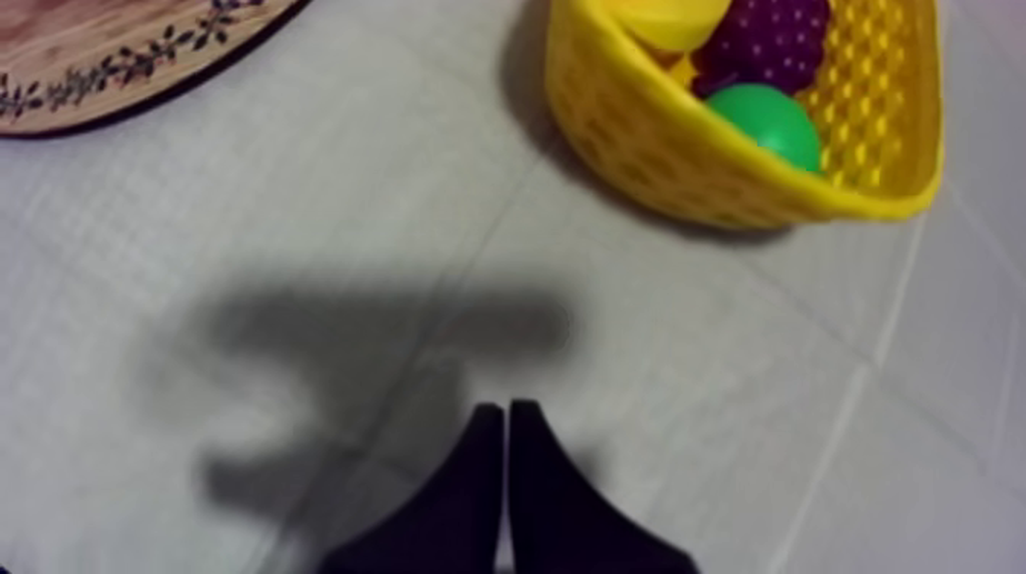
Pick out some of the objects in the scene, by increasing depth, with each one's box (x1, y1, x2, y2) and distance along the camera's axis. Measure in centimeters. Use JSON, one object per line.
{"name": "green ball", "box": [707, 84, 821, 173], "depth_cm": 22.2}
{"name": "yellow plastic basket", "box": [545, 0, 944, 229], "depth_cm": 25.0}
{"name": "purple toy grapes", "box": [693, 0, 831, 98], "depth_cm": 25.7}

